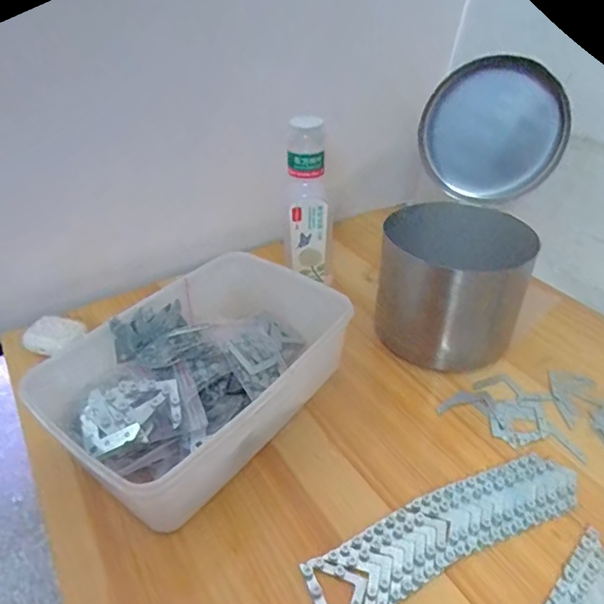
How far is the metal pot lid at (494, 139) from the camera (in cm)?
52.7
